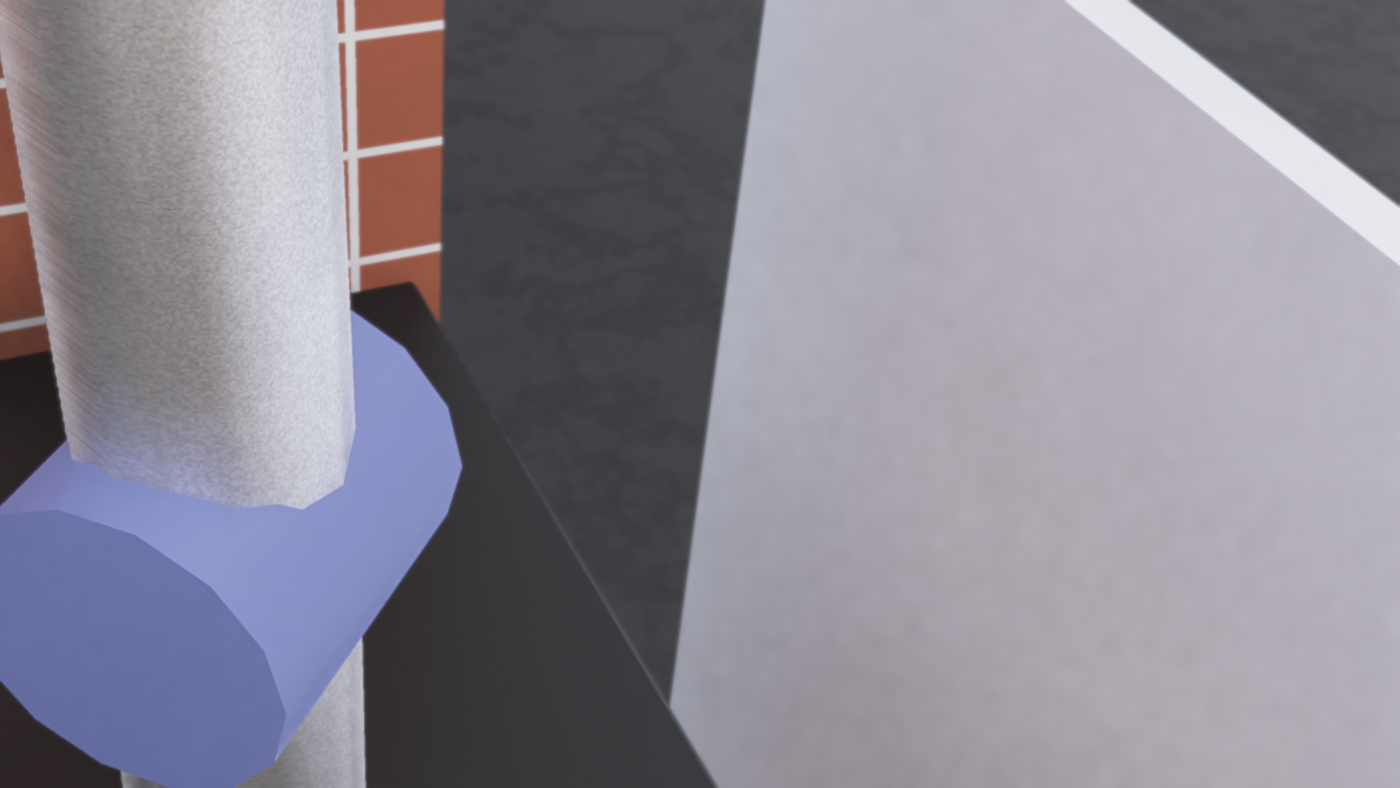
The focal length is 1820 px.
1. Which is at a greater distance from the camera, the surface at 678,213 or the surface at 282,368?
The surface at 678,213, I'd say.
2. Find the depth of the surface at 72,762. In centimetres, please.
The camera is 52.3cm from the surface at 72,762.
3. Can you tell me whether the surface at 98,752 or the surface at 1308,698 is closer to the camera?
The surface at 98,752, it seems.
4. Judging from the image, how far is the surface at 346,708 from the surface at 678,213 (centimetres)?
approx 210.5cm
